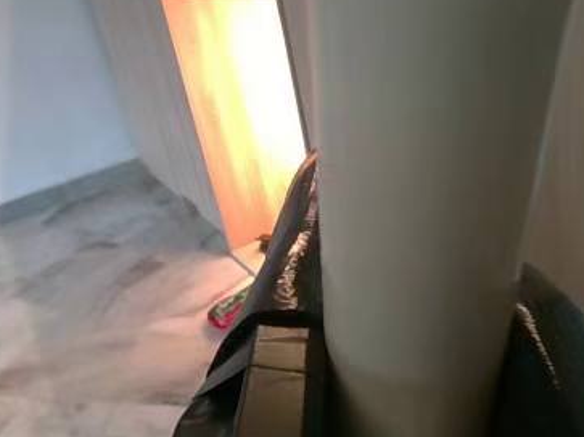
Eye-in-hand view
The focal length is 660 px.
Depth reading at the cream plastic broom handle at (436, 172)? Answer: Close to 5.7 cm.
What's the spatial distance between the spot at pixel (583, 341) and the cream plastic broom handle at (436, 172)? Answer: roughly 2.6 cm
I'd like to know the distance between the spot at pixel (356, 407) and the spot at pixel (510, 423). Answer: 1.6 cm
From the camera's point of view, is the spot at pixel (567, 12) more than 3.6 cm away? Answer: Yes
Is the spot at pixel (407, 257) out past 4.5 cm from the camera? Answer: Yes
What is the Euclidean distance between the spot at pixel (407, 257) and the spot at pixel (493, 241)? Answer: My estimate is 0.8 cm.
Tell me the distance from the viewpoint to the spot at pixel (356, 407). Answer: Depth: 7.1 cm.
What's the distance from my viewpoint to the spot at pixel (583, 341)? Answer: Estimated at 6.5 cm.
